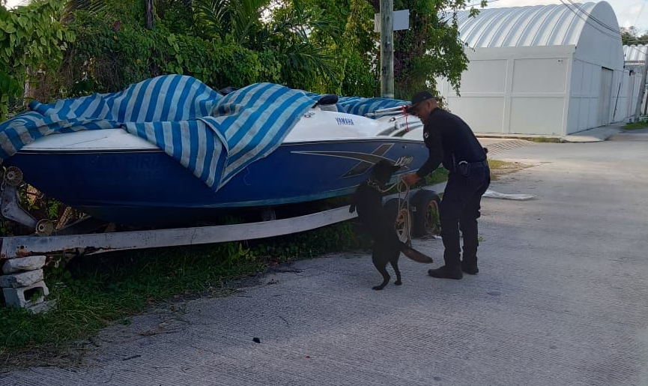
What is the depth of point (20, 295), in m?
4.24
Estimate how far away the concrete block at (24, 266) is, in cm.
424.6
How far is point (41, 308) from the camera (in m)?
4.32
